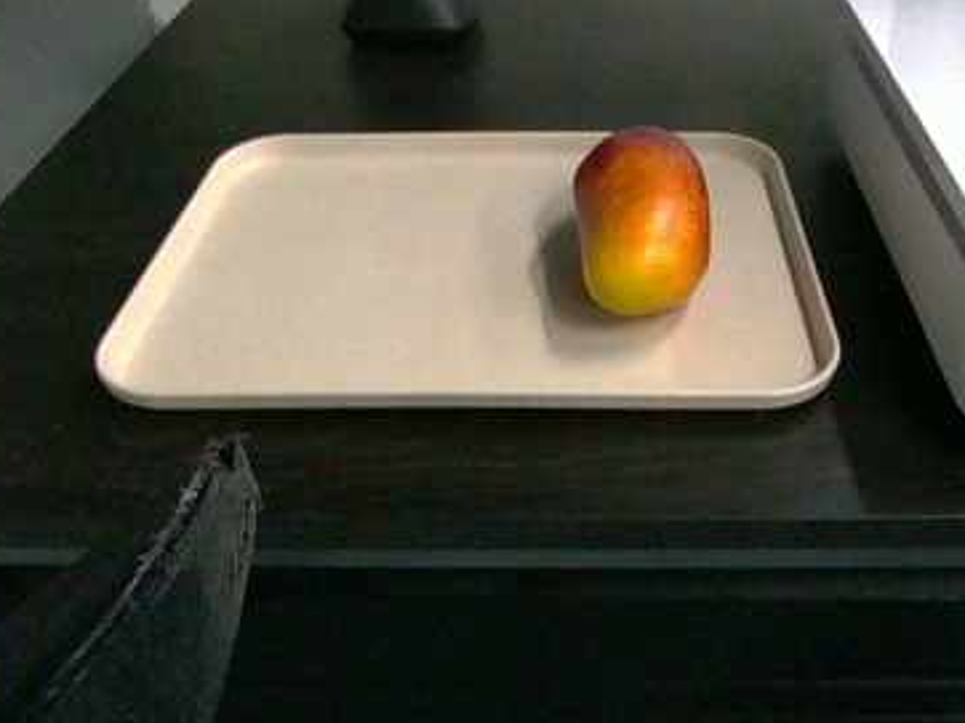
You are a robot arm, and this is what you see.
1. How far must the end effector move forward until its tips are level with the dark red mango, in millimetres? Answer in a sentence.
Along the gripper's pointing direction, the dark red mango lies ahead of the fingertips by 307 mm.
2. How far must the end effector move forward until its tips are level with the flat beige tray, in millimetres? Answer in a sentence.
Along the gripper's pointing direction, the flat beige tray lies ahead of the fingertips by 341 mm.
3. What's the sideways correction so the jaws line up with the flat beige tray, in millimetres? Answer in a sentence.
To be in line with the flat beige tray, the fingertips should slide 102 mm to the left.
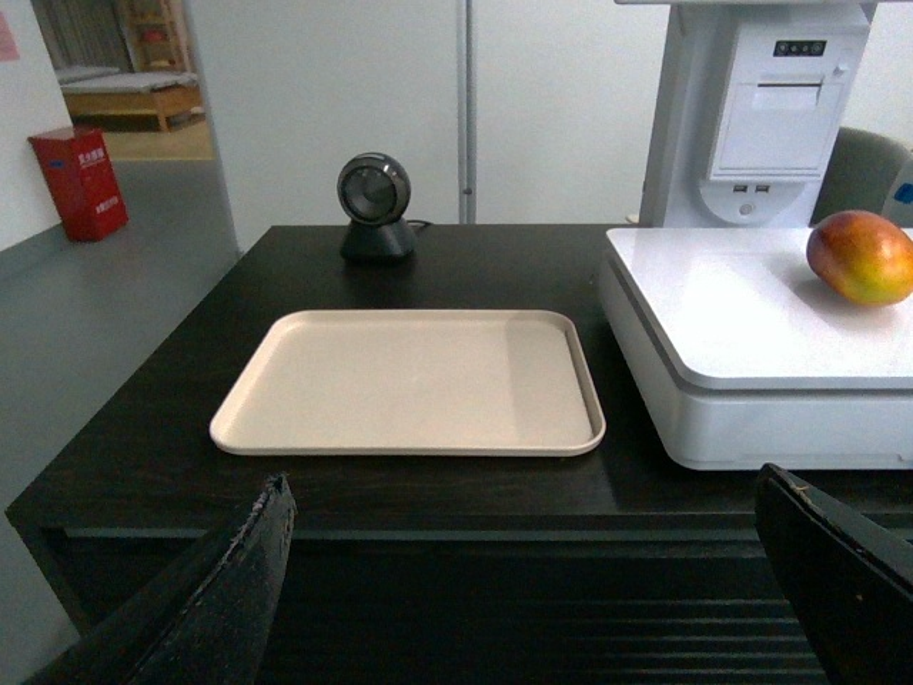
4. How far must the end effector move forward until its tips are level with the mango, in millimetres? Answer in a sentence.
Along the gripper's pointing direction, the mango lies ahead of the fingertips by 313 mm.
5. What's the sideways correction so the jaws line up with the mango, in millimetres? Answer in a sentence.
To be in line with the mango, the fingertips should slide 275 mm to the right.
